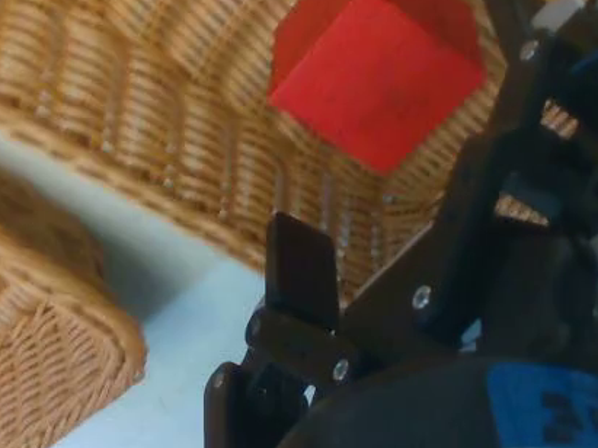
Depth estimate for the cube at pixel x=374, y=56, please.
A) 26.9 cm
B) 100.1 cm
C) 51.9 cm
A
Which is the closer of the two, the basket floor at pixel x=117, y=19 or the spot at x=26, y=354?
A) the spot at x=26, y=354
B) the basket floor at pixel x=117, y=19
B
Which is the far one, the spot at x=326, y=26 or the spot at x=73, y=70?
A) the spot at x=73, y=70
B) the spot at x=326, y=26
A
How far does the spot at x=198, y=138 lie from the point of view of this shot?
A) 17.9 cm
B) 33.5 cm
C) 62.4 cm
B
